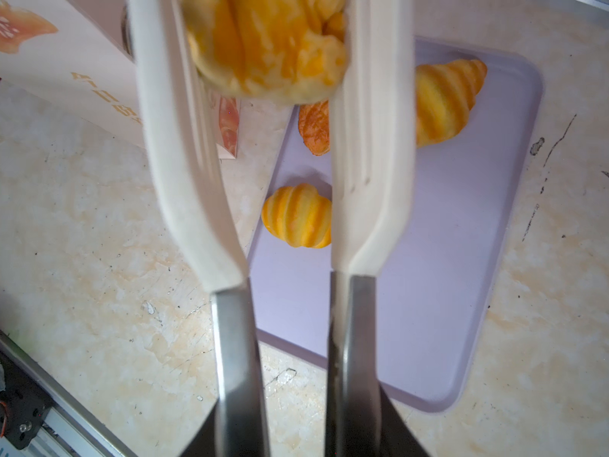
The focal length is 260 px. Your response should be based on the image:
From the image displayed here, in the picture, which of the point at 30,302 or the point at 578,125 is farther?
the point at 30,302

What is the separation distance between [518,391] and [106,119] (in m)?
0.490

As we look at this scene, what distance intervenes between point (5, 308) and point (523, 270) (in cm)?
69.1

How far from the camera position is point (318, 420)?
0.999ft

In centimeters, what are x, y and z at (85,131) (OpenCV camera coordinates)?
(-32.8, -13.5, 37.2)

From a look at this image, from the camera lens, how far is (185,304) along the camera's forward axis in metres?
0.335

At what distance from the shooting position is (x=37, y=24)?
0.133 m

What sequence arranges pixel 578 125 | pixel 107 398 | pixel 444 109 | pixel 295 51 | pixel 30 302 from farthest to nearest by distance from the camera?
pixel 30 302 > pixel 107 398 > pixel 578 125 > pixel 444 109 > pixel 295 51

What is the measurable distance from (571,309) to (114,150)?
23.38 inches

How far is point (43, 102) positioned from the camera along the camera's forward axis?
1.265 ft

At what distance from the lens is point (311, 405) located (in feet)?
1.005

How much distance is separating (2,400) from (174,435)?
24.6 centimetres

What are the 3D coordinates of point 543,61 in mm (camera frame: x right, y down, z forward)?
(273, -179, 294)

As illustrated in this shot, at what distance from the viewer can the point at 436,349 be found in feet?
0.946

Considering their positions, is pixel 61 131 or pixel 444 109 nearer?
pixel 444 109

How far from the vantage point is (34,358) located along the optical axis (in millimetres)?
360

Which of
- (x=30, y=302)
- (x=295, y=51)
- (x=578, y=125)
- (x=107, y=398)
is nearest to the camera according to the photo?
(x=295, y=51)

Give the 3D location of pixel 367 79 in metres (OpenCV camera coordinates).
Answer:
(0.015, -0.033, 0.060)

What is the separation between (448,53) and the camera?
11.97 inches

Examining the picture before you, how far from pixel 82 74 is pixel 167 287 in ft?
0.798

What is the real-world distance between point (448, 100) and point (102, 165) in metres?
0.453

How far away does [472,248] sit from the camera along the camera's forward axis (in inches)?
11.36

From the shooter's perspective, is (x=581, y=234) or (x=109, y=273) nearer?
(x=581, y=234)
